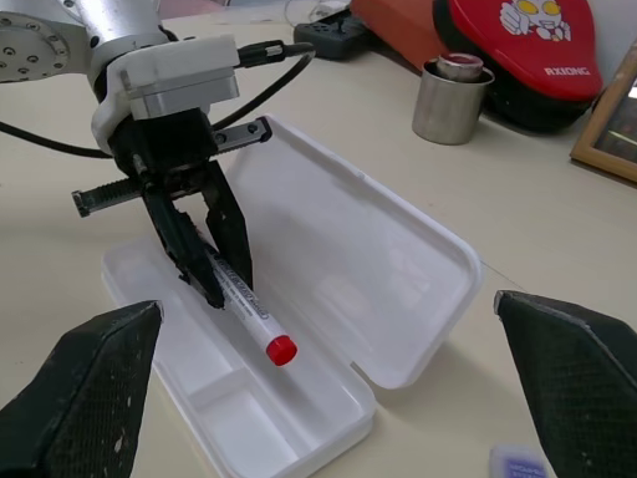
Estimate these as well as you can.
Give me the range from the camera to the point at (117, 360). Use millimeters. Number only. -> 76
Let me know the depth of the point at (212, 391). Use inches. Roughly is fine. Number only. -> 10
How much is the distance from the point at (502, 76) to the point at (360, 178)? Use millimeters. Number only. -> 389
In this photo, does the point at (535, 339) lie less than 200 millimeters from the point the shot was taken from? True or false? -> true
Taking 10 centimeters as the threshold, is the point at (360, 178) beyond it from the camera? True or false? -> true
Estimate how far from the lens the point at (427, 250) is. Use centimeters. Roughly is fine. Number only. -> 25
